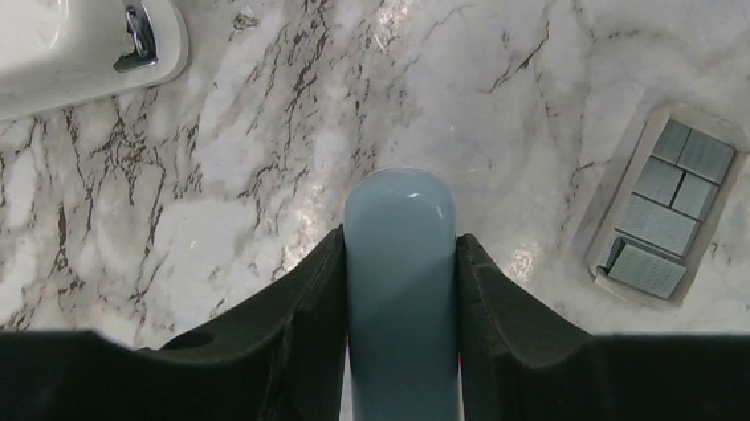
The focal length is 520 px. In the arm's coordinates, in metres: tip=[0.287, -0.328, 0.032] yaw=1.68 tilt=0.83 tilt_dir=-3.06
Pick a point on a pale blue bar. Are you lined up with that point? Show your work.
Pale blue bar: at (398, 371)
Where the gripper would land if lowered vertically: (405, 243)
Error right in the picture ~ -0.002 m
Error up in the picture ~ -0.028 m
Picture right, in the arm's axes = (cos(yaw), sin(yaw)) = (cos(1.68), sin(1.68)) = (-0.109, 0.994)
Picture up, in the arm's axes = (-sin(yaw), cos(yaw)) = (-0.994, -0.109)
Move = error right * picture right + error up * picture up = -0.002 * (-0.109, 0.994) + (-0.028) * (-0.994, -0.109) = (0.028, 0.001) m
Goal = tip + move = (0.287, -0.328) + (0.028, 0.001) = (0.315, -0.327) m
Length of the move = sqrt(0.028**2 + 0.001**2) = 0.028 m
Lined up (within 0.02 m)? 0.028 >= 0.02, so no
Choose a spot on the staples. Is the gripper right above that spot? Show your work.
Staples: at (659, 205)
Where the gripper would land if lowered vertically: (405, 243)
Error right in the picture ~ 0.079 m
Error up in the picture ~ 0.009 m
Picture right, in the arm's axes = (cos(yaw), sin(yaw)) = (cos(1.68), sin(1.68)) = (-0.109, 0.994)
Picture up, in the arm's axes = (-sin(yaw), cos(yaw)) = (-0.994, -0.109)
Move = error right * picture right + error up * picture up = 0.079 * (-0.109, 0.994) + 0.009 * (-0.994, -0.109) = (-0.018, 0.078) m
Goal = tip + move = (0.287, -0.328) + (-0.018, 0.078) = (0.269, -0.250) m
Length of the move = sqrt((-0.018)**2 + 0.078**2) = 0.080 m
Lined up (within 0.02 m)? 0.080 >= 0.02, so no
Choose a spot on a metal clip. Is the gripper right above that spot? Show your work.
Metal clip: at (137, 44)
Where the gripper would land if lowered vertically: (405, 243)
Error right in the picture ~ -0.077 m
Error up in the picture ~ 0.057 m
Picture right, in the arm's axes = (cos(yaw), sin(yaw)) = (cos(1.68), sin(1.68)) = (-0.109, 0.994)
Picture up, in the arm's axes = (-sin(yaw), cos(yaw)) = (-0.994, -0.109)
Move = error right * picture right + error up * picture up = -0.077 * (-0.109, 0.994) + 0.057 * (-0.994, -0.109) = (-0.048, -0.083) m
Goal = tip + move = (0.287, -0.328) + (-0.048, -0.083) = (0.239, -0.411) m
Length of the move = sqrt((-0.048)**2 + (-0.083)**2) = 0.096 m
Lined up (within 0.02 m)? 0.096 >= 0.02, so no
